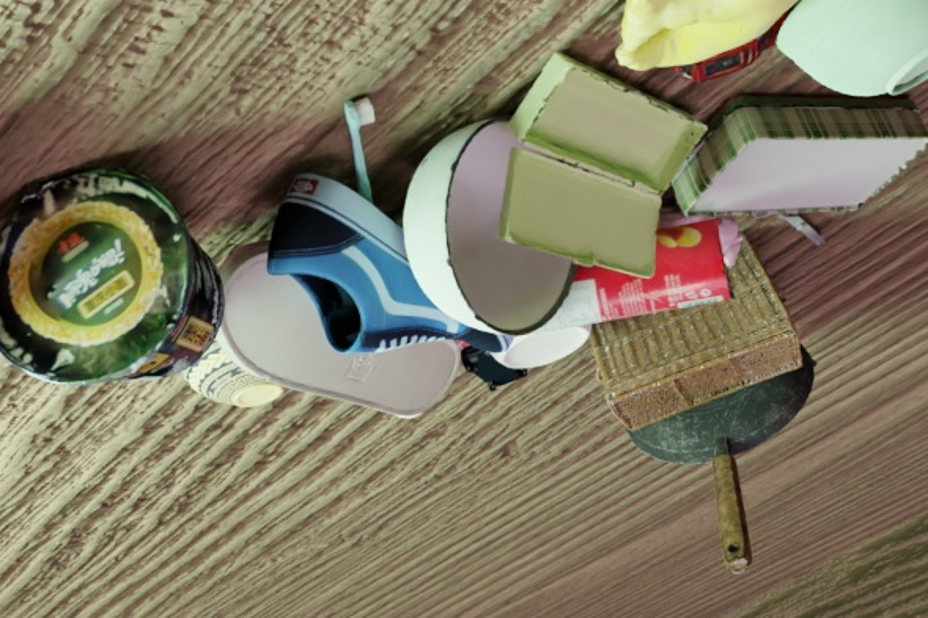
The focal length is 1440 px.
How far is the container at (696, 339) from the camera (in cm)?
138.4
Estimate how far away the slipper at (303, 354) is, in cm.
112.9
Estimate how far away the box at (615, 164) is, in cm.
104.2
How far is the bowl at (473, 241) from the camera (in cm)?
101.6
